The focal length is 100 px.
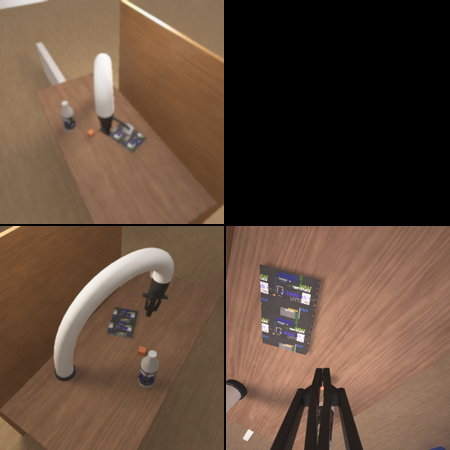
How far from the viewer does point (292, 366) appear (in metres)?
0.31

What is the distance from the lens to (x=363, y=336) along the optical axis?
10.21 inches

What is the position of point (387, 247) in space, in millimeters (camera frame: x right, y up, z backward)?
(85, 158, -193)

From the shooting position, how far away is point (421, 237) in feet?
0.61

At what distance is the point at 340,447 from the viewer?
6.098ft

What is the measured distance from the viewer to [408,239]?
18.8 centimetres

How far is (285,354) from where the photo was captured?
29.3 cm

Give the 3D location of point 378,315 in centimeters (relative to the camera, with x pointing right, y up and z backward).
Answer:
(8.7, 4.9, -23.8)

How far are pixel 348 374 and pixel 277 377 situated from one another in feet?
0.78

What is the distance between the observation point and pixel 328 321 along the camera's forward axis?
24.9 cm

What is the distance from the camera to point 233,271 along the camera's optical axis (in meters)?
0.21

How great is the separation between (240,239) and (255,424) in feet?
2.30

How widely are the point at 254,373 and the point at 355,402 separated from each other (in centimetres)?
35.4

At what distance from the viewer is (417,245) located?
0.19 m

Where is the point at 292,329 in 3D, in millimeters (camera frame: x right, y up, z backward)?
(-113, 21, -249)

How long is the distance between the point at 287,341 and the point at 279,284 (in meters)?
0.13

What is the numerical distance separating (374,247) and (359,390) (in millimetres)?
348
